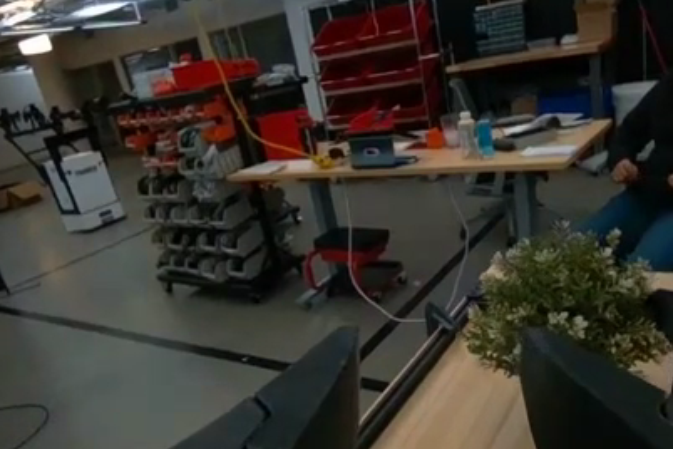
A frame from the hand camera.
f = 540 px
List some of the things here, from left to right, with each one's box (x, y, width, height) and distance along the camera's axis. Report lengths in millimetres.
red storage bin: [172, 59, 89, 33]; 3209 mm
wooden table: [228, 121, 383, 117]; 2463 mm
red storage bin: [256, 109, 57, 52]; 3201 mm
red rolling stool: [305, 228, 102, 74]; 3310 mm
red storage bin: [311, 15, 61, 42]; 5541 mm
red storage bin: [321, 60, 52, 32]; 5615 mm
red storage bin: [358, 0, 74, 47]; 5291 mm
red storage bin: [367, 55, 72, 30]; 5400 mm
red storage bin: [380, 84, 60, 42]; 5376 mm
wooden table: [445, 37, 169, 80]; 4326 mm
green potted plant: [464, 223, 206, 154]; 510 mm
blue bottle: [475, 119, 21, 40]; 2371 mm

